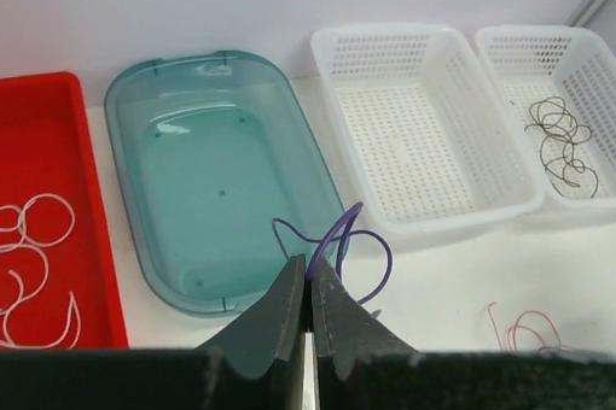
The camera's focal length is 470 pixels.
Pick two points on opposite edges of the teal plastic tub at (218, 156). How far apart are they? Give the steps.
Physical span ≈ 25.4 cm
Opposite edges: (124, 203), (320, 154)
Apparent span = √((320 − 124)² + (203 − 154)²) = 202 px
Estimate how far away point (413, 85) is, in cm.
83.1
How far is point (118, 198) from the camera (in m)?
0.628
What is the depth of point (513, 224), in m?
0.727
